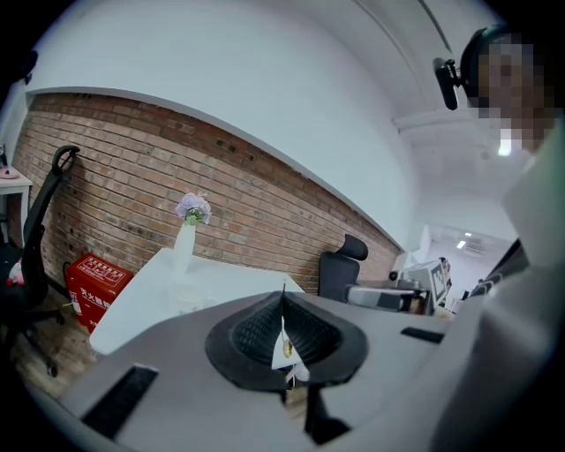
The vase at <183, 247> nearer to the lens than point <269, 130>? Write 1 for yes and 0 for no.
1

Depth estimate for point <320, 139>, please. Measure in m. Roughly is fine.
0.73

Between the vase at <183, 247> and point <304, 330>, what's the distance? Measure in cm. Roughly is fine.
54

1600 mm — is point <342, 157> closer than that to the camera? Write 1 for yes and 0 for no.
1

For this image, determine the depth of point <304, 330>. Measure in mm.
77

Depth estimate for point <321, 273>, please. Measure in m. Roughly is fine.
0.95

